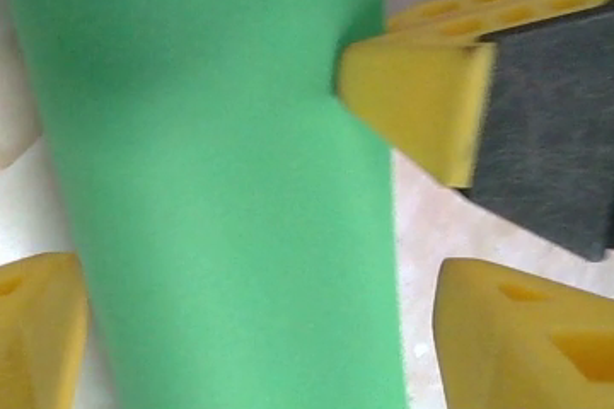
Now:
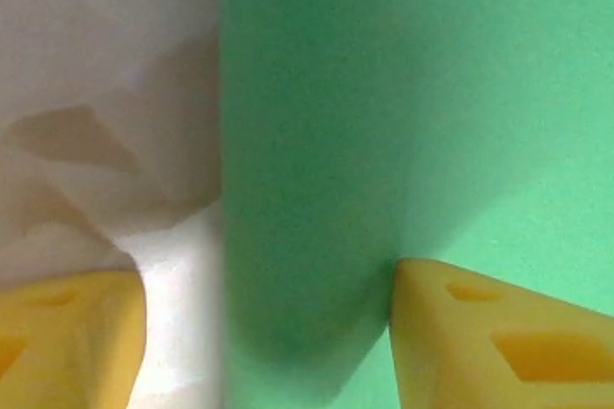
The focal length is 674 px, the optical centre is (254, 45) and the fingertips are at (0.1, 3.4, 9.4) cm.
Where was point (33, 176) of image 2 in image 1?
out of view
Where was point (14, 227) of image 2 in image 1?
out of view
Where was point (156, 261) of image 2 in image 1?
[3, 191]
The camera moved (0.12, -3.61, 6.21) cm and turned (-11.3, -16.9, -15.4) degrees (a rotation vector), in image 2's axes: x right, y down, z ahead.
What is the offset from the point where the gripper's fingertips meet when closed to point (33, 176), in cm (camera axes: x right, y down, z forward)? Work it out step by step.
Same point in image 1: out of view, so can't triangulate
Estimated depth ≈ 7.9 cm
Right of the camera = (x - centre x) * depth / focal length = (33 - 254) * 7.9 / 674 = -2.6 cm
Down from the camera = (y - centre y) * depth / focal length = (176 - 45) * 7.9 / 674 = 1.5 cm
Offset = (right, down, depth) - fingertips = (-2.6, 1.5, 7.9) - (0.1, 3.4, 9.4) = (-2.7, -1.9, -1.5) cm
Between the fingers? no
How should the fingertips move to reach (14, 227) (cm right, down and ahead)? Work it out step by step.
Same point in image 1: out of view, so can't triangulate
Estimated depth ≈ 8.1 cm
Right of the camera = (x - centre x) * depth / focal length = (14 - 254) * 8.1 / 674 = -2.9 cm
Down from the camera = (y - centre y) * depth / focal length = (227 - 45) * 8.1 / 674 = 2.2 cm
Offset = (right, down, depth) - fingertips = (-2.9, 2.2, 8.1) - (0.1, 3.4, 9.4) = (-3.0, -1.2, -1.3) cm
Between the fingers? maybe
